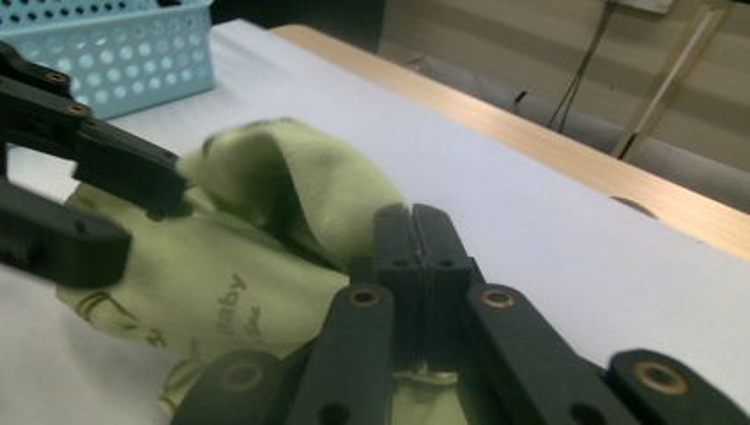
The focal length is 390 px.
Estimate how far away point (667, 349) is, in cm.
21.1
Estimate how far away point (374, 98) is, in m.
0.404
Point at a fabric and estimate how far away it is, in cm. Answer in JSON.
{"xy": [239, 273], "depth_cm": 12.0}
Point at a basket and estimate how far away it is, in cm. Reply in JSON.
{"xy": [133, 54], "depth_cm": 32.6}
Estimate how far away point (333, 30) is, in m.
1.158
